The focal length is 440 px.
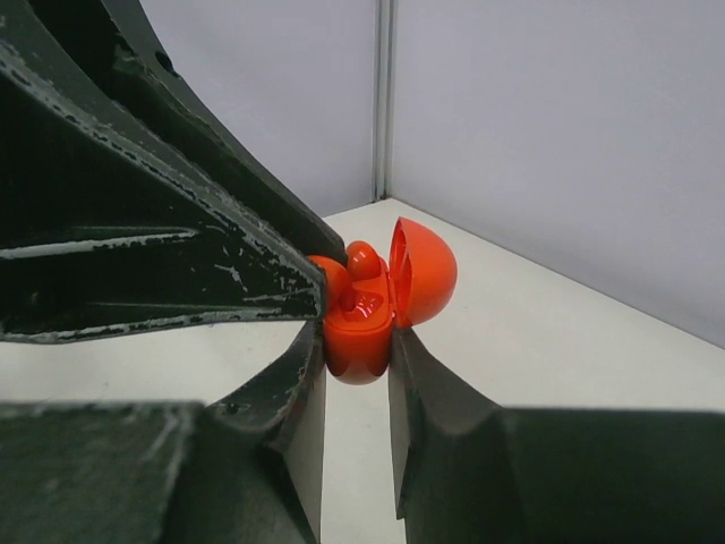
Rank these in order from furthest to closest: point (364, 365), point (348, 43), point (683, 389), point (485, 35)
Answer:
1. point (348, 43)
2. point (485, 35)
3. point (683, 389)
4. point (364, 365)

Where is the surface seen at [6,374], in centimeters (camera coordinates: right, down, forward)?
(-37.3, 10.4, 45.5)

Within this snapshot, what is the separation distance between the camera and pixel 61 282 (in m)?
0.110

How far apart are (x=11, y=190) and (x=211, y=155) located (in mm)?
47

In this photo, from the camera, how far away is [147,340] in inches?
19.83

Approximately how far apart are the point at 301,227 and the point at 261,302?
0.100 ft

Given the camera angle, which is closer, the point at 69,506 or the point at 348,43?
the point at 69,506

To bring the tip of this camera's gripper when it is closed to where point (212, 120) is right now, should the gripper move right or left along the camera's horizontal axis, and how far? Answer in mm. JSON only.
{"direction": "left", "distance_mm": 43}

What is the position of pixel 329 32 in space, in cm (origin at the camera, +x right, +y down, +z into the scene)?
(-6.0, -41.2, 74.4)

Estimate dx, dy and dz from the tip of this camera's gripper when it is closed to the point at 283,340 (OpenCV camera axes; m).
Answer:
(-0.091, 0.058, 0.359)

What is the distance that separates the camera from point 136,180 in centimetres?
9.7

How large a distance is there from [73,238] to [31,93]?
0.032m

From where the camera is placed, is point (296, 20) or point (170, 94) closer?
point (170, 94)

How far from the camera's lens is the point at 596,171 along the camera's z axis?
586 millimetres

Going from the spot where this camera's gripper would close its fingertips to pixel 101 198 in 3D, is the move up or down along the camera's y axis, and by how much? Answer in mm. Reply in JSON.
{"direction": "up", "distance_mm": 35}

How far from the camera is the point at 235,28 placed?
652 mm

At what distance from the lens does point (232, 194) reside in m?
0.128

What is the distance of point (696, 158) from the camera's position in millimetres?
494

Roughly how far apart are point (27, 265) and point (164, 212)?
3.7cm

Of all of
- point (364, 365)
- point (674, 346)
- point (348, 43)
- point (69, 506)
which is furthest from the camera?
point (348, 43)

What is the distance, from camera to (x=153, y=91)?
118 mm

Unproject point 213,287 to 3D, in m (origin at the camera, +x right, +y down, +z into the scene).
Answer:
(-0.037, 0.003, 0.109)

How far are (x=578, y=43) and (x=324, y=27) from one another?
1.321 feet

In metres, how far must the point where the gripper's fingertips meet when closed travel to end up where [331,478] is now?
0.257

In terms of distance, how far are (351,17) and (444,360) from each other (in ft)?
2.017

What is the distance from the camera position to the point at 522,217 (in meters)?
0.698
